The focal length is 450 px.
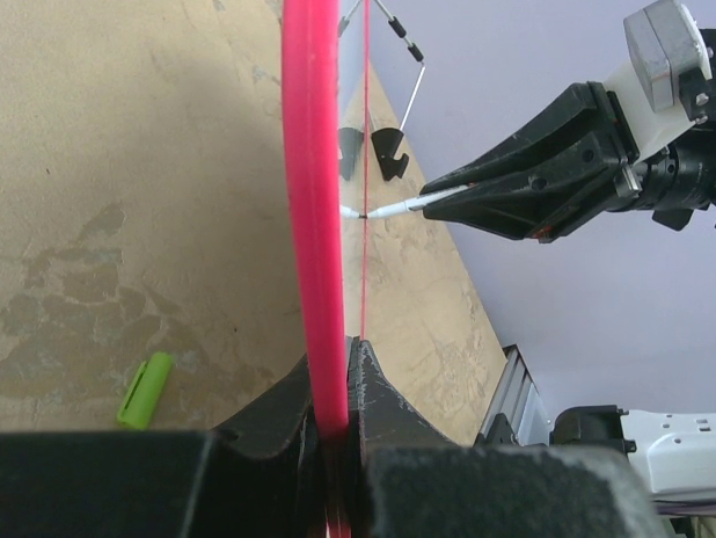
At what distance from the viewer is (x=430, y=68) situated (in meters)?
0.711

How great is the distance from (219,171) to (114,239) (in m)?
0.111

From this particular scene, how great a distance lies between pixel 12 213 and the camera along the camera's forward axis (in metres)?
0.215

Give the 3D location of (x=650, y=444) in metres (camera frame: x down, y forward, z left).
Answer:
(0.161, 0.402, -0.269)

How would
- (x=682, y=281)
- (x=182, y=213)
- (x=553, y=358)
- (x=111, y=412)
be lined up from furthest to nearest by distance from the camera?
(x=553, y=358) → (x=682, y=281) → (x=182, y=213) → (x=111, y=412)

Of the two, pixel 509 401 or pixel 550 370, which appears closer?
pixel 509 401

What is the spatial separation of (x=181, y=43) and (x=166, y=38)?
0.047 feet

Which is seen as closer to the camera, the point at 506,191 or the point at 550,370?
the point at 506,191

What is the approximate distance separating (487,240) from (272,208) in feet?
1.505

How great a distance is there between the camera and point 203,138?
1.113ft

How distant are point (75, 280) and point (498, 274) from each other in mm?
640

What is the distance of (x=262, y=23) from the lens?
47.9cm

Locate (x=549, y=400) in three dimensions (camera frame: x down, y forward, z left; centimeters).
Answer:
(22.6, 76.2, -33.0)

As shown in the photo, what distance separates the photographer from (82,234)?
0.238 m

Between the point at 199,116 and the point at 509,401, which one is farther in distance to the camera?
the point at 509,401

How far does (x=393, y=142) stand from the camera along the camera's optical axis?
58.4cm

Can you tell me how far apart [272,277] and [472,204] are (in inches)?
6.14

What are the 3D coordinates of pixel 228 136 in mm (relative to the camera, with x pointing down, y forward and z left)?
(-106, 364, 103)

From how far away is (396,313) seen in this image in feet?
1.586

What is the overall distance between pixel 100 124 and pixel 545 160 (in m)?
0.281

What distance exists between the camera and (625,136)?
0.264 m

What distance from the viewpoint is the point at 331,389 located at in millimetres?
86

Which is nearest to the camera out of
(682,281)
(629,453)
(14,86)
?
(14,86)
